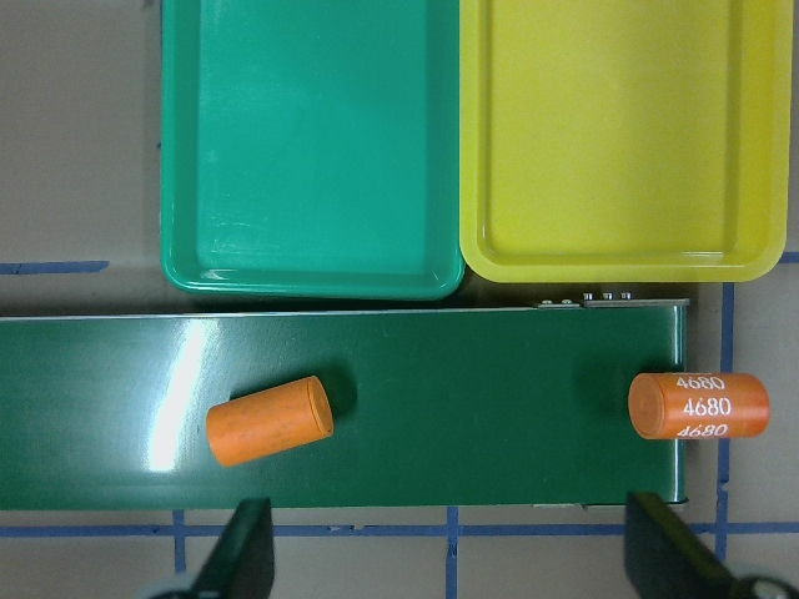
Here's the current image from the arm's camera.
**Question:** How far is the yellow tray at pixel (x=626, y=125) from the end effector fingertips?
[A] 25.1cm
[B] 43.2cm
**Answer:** [B]

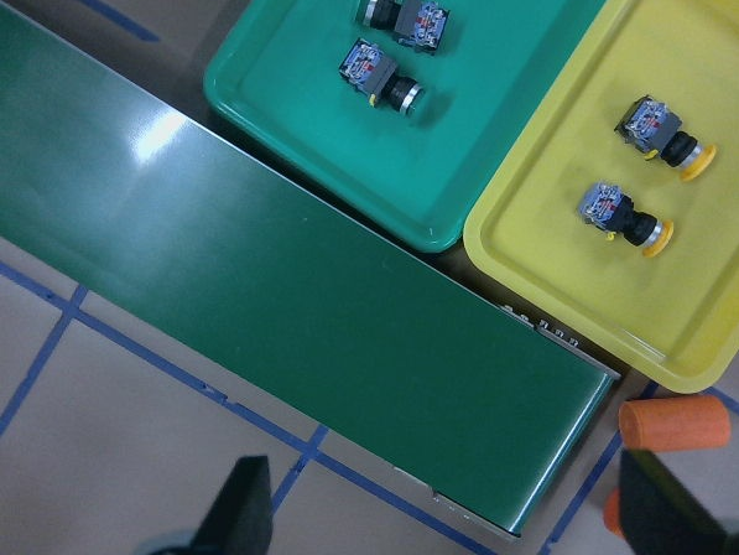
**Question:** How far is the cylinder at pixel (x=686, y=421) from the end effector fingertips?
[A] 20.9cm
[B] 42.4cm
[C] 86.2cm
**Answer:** [B]

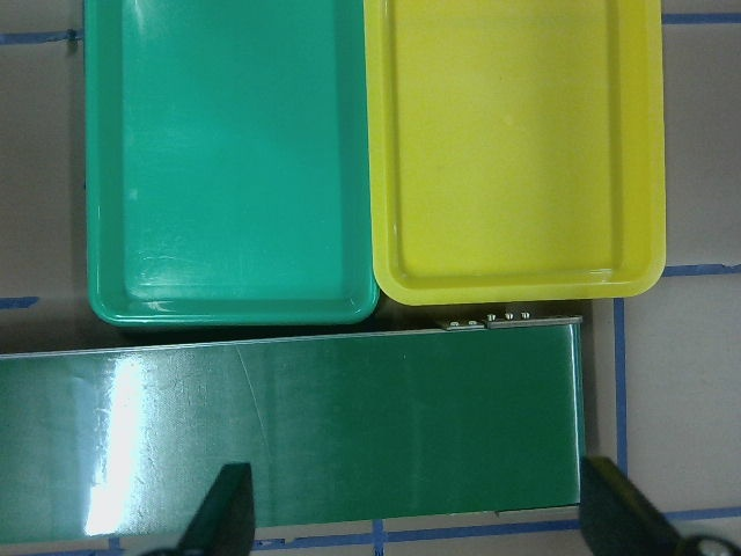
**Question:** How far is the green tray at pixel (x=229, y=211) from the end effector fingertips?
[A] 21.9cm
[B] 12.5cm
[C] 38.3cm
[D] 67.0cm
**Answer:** [C]

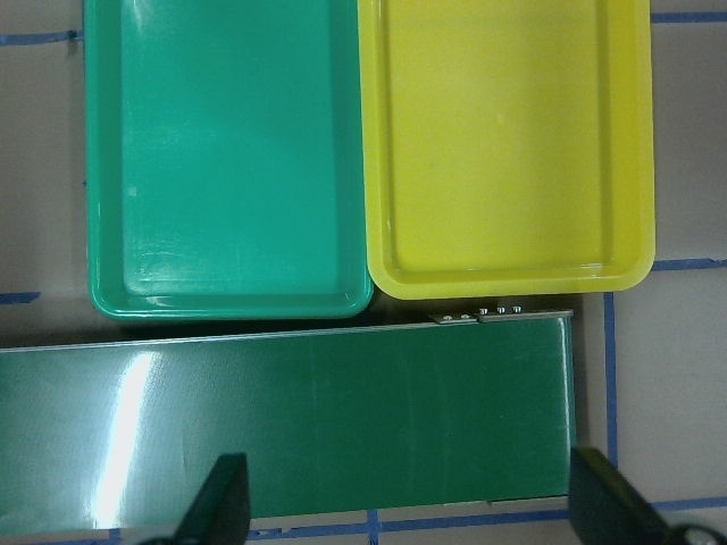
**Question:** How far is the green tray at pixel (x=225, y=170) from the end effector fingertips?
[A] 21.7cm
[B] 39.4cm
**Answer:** [B]

